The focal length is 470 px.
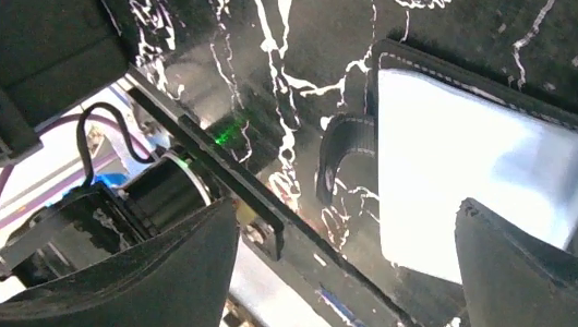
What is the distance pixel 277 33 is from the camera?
0.205 m

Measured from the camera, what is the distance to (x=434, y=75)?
139 millimetres

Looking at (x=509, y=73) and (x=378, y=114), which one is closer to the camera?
(x=509, y=73)

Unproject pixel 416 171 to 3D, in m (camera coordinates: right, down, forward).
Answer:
(0.047, 0.003, 0.170)

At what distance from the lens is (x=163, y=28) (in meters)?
0.301

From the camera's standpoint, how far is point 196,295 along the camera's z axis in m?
0.114

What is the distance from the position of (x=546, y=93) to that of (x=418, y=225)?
0.083 meters

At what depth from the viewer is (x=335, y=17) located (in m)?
0.169

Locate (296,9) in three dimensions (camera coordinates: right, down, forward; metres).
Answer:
(0.003, -0.060, 0.184)

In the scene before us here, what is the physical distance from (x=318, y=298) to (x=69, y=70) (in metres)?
0.263

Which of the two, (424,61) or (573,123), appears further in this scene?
(424,61)

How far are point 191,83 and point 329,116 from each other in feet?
0.456

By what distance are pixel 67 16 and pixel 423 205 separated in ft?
0.941

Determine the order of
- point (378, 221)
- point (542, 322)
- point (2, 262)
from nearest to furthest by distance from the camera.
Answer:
point (542, 322)
point (378, 221)
point (2, 262)

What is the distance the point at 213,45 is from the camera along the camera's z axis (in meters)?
0.261

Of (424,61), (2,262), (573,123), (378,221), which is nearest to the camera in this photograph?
(573,123)

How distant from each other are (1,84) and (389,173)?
0.907 ft

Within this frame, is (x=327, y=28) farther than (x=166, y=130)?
No

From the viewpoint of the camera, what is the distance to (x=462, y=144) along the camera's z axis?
14.5 centimetres

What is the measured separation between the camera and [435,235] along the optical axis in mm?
185

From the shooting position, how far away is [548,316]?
7.5cm

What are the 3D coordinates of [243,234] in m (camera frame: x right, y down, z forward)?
(-0.042, 0.068, 0.465)
